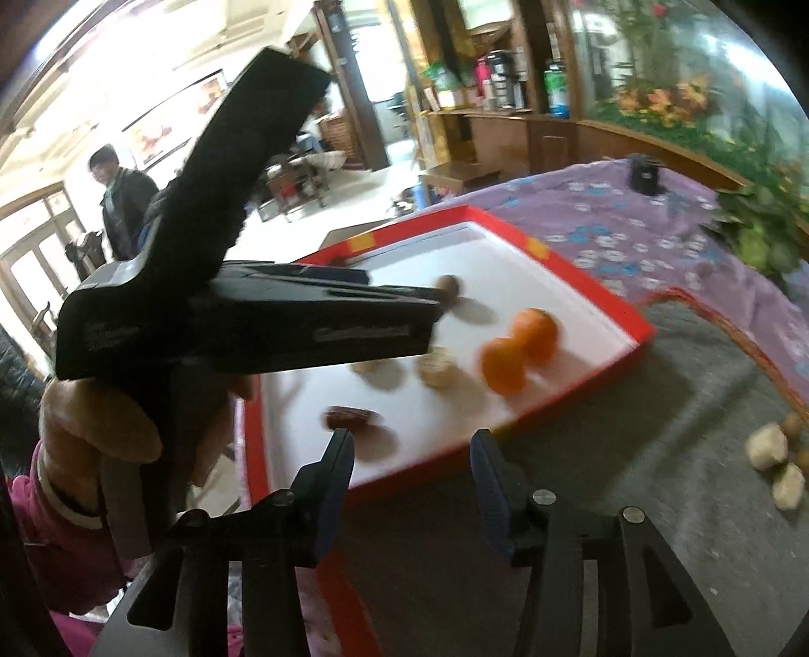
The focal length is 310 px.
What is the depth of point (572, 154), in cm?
109.3
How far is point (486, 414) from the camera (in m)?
0.178
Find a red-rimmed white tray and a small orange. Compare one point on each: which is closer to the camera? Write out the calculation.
Red-rimmed white tray: at (506, 270), depth ≈ 26.9 cm
Small orange: at (501, 359), depth ≈ 16.8 cm
Depths: 16.8 < 26.9
Closer: small orange
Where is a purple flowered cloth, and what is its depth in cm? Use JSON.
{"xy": [641, 245], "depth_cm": 26.6}
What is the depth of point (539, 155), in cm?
117.9
